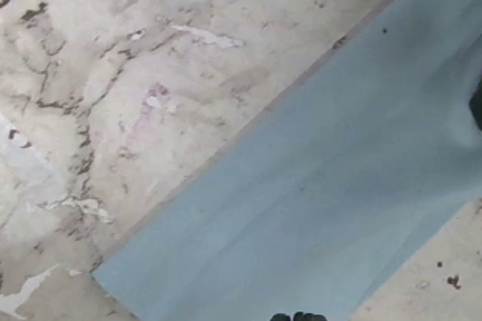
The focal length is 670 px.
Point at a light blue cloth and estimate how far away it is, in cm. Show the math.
Position in the image: (336, 187)
Opposite edges: (273, 107), (407, 258)
Size in the image = sqrt((407 - 273)^2 + (258 - 107)^2) = 202 px
True size ≈ 6.3 cm
Distance from the camera = focal length * true size / size in the image = 670 * 6.3 / 202 = 20.9 cm
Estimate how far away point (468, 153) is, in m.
0.208
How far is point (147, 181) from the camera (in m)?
0.185
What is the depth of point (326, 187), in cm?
19.9
